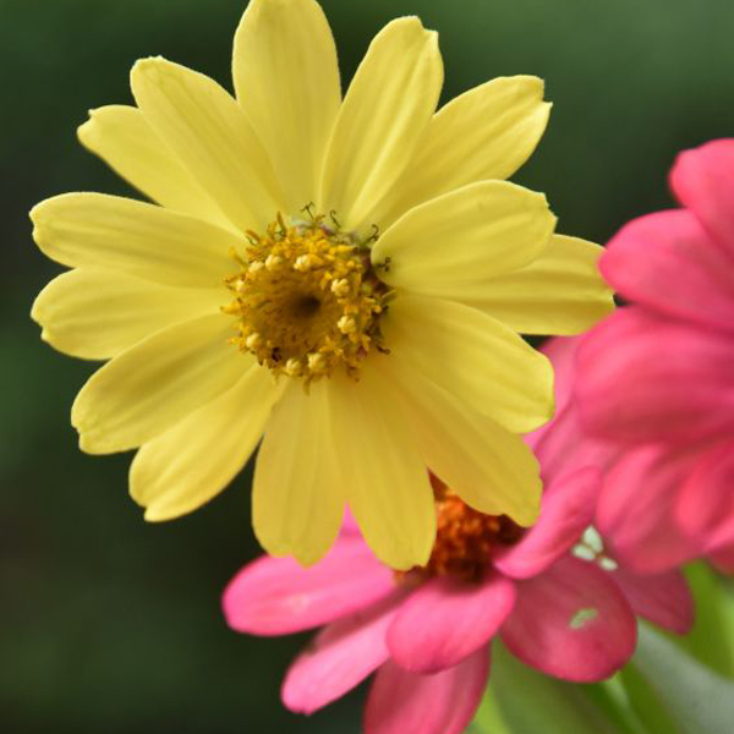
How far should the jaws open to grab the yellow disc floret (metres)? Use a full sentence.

From the image, the width of the yellow disc floret is estimated at 0.013 metres.

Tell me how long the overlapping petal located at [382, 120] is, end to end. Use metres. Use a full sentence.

Based on the photo, the length of the overlapping petal located at [382, 120] is estimated at 0.018 metres.

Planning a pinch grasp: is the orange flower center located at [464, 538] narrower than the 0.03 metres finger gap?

yes

